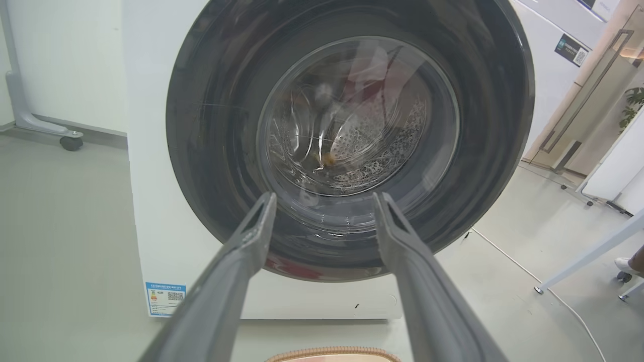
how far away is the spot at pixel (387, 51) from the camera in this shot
Around 29.0 centimetres.
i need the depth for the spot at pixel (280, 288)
Around 51.7 centimetres.
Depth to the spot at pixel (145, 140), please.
Around 30.1 centimetres.
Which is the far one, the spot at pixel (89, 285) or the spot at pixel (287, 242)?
The spot at pixel (89, 285).
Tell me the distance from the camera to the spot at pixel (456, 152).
Around 38.2 centimetres.
